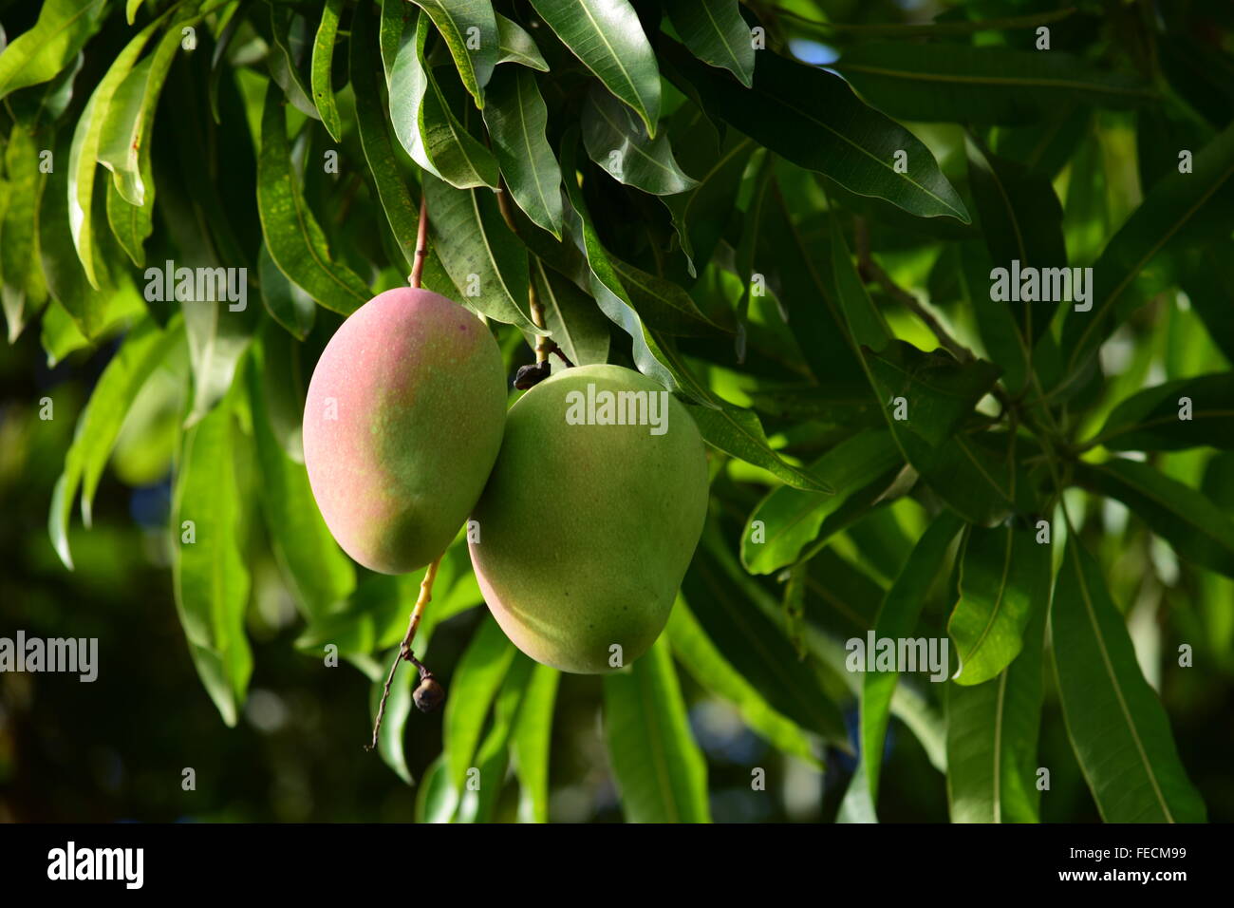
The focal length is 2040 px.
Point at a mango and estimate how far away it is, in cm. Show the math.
Pixel: (590, 517)
Edges: (560, 668), (620, 368)
Apparent size = √((620 - 560)² + (668 - 368)²) = 306 px
Physical size ≈ 11.0 cm
Distance from the camera = focal length · physical size / apparent size = 2040 · 11.0 / 306 = 73.3 cm
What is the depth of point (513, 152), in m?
0.79
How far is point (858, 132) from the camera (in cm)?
85.5
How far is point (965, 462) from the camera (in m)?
0.96
